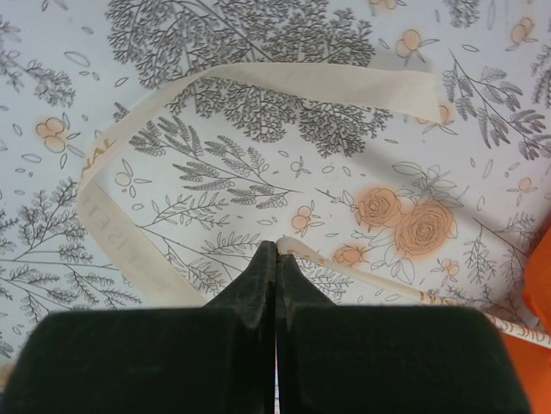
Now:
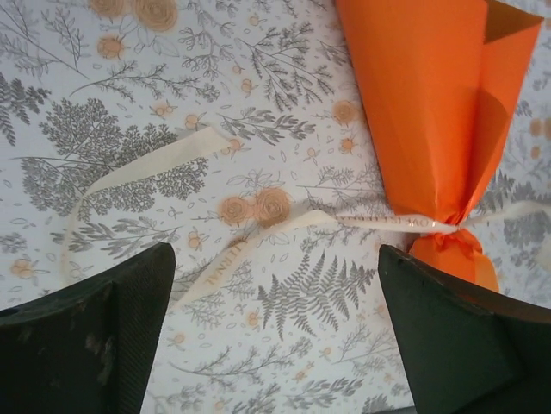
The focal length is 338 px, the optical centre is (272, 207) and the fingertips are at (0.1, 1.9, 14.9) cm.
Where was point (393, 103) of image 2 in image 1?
out of view
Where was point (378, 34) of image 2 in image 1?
out of view
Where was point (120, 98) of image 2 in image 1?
out of view
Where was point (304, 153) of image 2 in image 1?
[516, 180]
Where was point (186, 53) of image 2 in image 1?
out of view
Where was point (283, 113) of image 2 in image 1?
[535, 106]
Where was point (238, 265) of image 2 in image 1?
[335, 277]
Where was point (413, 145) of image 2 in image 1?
out of view
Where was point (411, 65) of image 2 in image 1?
out of view
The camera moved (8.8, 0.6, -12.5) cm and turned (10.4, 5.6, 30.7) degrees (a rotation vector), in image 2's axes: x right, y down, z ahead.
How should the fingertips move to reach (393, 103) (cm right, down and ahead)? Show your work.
In image 1: out of view, so can't triangulate
Estimated depth ≈ 33.8 cm
Right of the camera ≈ 12.3 cm
Down from the camera ≈ -10.4 cm
From the fingertips = (right, down, depth) - fingertips = (12.3, -10.4, 33.8) - (0.1, 1.9, 14.9) = (12.2, -12.3, 18.9) cm
Between the fingers? no
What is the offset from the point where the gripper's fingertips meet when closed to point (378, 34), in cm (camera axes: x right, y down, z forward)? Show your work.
In image 1: out of view, so can't triangulate
Estimated depth ≈ 31.0 cm
Right of the camera ≈ 9.8 cm
Down from the camera ≈ -16.1 cm
From the fingertips = (right, down, depth) - fingertips = (9.8, -16.1, 31.0) - (0.1, 1.9, 14.9) = (9.7, -18.0, 16.1) cm
Between the fingers? no
